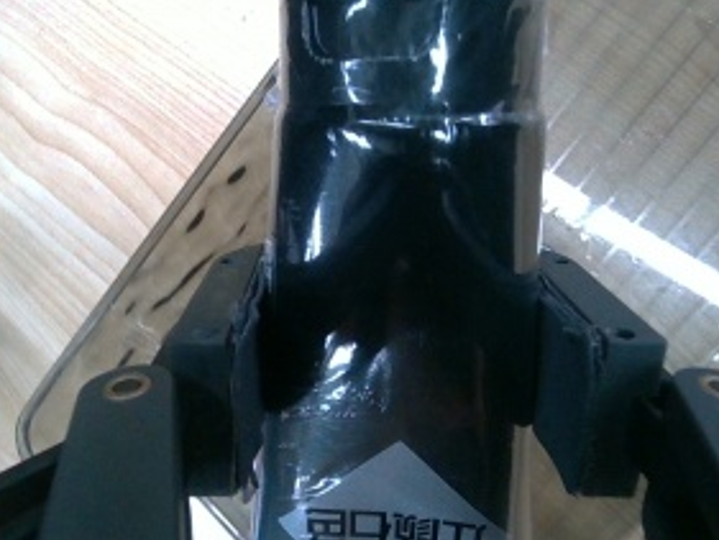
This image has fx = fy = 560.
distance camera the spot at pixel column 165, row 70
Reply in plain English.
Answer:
Close to 9.0 in.
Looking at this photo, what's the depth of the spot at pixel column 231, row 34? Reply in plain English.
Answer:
Its depth is about 8.7 in.
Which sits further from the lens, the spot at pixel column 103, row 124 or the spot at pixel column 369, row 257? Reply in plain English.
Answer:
I think the spot at pixel column 103, row 124.
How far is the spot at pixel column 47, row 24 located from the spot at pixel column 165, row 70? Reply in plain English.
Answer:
It's about 2.8 in.
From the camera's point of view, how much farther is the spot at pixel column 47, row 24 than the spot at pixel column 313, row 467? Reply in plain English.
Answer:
6.4 in.
